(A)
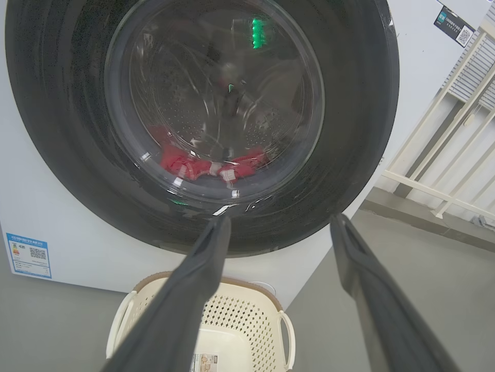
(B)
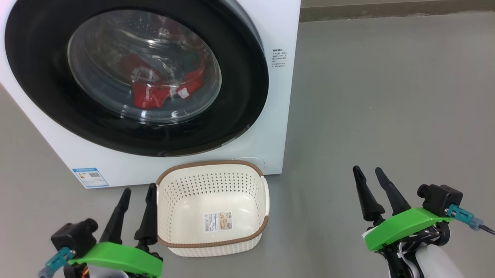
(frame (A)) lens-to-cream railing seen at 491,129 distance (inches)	50.9
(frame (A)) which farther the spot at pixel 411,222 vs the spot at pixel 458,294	spot at pixel 411,222
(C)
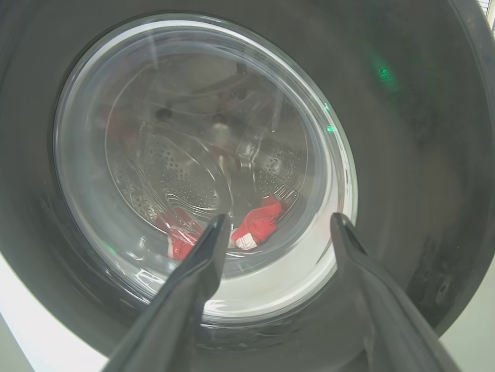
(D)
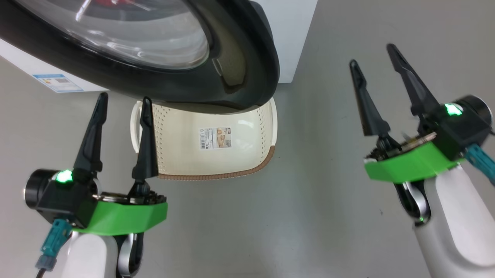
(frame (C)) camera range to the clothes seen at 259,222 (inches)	16.1
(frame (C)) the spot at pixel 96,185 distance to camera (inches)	13.7
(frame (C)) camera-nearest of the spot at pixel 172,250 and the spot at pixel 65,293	spot at pixel 65,293
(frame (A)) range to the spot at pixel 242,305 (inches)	22.2
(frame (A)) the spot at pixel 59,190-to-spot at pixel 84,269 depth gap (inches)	3.8
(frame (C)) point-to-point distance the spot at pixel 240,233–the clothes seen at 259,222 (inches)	1.4
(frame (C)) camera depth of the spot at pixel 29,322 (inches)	15.0
